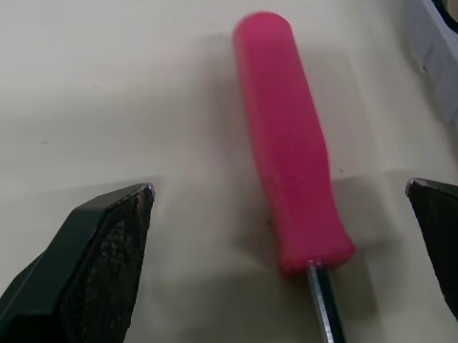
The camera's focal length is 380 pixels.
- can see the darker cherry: NO
- screwdriver handle (x, y): (x=291, y=176)
